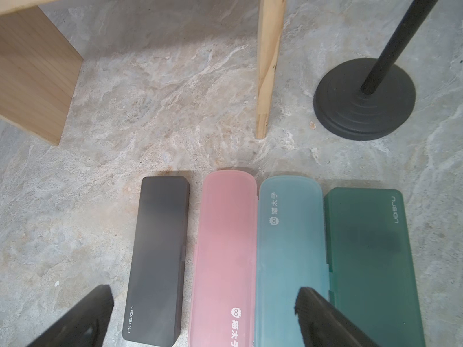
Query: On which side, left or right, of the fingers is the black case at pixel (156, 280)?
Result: left
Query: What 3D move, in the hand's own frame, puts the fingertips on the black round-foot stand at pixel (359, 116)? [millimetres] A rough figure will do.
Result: right 198, up 49, forward 198
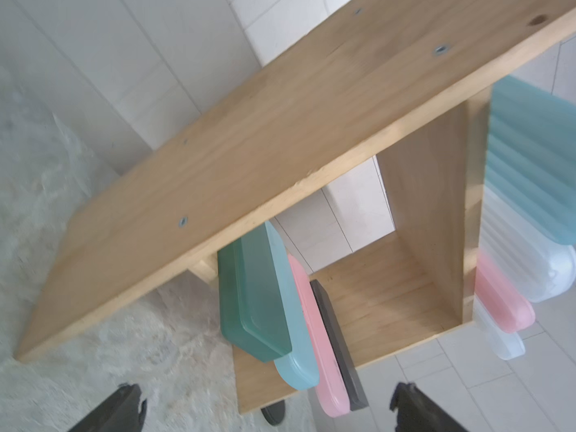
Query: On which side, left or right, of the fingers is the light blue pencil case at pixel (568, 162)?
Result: right
